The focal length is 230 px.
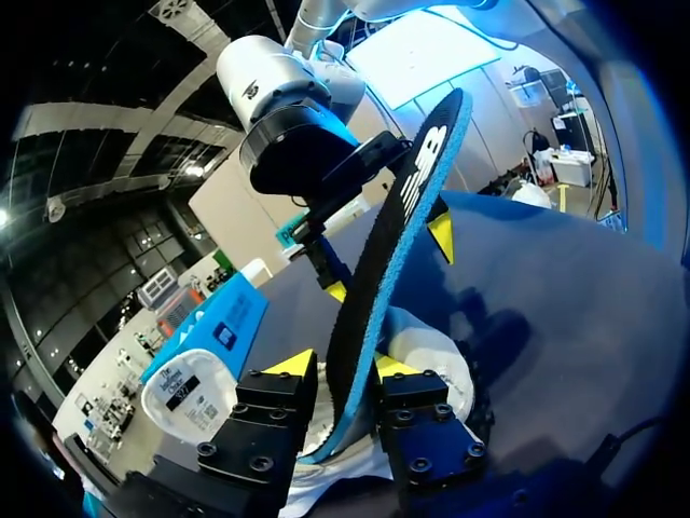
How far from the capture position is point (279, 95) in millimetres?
161

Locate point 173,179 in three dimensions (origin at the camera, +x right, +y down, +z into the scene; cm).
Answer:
(-545.7, -270.8, 542.8)

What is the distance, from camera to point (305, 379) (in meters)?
0.086

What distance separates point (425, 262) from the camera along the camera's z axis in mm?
359

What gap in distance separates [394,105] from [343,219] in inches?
40.92

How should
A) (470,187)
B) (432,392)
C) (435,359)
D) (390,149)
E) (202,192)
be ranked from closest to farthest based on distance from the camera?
1. (432,392)
2. (435,359)
3. (390,149)
4. (470,187)
5. (202,192)

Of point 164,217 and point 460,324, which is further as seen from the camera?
point 164,217

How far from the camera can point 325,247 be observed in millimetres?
209

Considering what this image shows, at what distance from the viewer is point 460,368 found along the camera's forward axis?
9.4 centimetres

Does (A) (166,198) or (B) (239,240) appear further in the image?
(A) (166,198)

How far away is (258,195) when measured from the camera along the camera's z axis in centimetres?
225.5

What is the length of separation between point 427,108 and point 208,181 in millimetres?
2414

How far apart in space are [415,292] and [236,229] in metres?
2.527

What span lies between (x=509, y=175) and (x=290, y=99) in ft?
8.700

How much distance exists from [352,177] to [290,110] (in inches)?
2.94

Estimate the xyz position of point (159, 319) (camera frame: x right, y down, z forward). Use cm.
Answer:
(-238.9, 72.1, 217.4)

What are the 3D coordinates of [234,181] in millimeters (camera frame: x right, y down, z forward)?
(-1192, -902, 2180)

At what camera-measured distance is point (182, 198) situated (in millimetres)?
5794

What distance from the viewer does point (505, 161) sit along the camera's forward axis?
183.1 centimetres

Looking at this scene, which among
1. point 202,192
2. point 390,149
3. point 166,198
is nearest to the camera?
point 390,149

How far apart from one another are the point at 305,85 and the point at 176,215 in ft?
25.812

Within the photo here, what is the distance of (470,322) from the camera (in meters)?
0.210

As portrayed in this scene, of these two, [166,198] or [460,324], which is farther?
[166,198]
